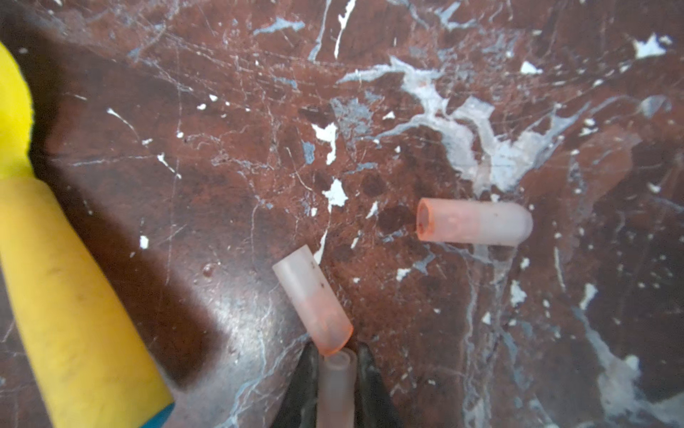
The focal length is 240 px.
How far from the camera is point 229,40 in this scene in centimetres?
10.4

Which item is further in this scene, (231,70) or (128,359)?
(231,70)

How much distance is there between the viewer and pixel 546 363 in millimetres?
96

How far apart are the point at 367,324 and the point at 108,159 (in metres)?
0.128

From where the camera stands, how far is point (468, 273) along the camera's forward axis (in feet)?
0.321

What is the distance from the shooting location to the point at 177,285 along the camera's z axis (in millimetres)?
100

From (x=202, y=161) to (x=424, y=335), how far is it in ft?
0.374

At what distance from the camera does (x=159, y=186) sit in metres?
0.102

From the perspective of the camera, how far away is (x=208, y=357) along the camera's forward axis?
0.099 m

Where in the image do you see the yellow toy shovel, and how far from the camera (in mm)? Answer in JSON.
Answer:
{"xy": [73, 296], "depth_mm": 78}

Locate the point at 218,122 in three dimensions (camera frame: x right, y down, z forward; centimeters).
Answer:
(-4.9, -3.7, 10.3)

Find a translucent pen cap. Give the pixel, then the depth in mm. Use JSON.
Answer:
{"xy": [335, 393], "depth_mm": 89}

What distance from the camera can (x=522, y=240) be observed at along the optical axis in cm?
8.8

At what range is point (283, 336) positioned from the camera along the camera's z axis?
3.88 inches

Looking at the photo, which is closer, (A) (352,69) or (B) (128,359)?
(B) (128,359)

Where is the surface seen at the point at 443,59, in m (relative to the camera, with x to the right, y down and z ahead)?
(0.047, -0.062, 0.102)

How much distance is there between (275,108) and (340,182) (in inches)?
1.59

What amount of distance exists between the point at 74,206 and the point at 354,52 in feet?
0.442
